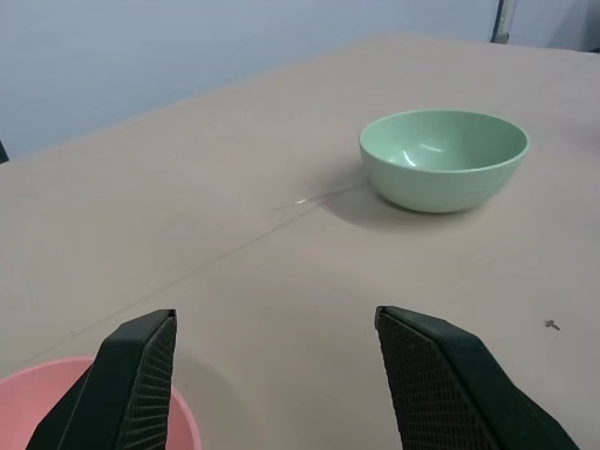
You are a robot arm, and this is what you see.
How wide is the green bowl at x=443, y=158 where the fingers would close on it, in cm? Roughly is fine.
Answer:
11 centimeters or so.
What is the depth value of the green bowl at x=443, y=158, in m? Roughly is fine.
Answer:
I'd say 0.43 meters.
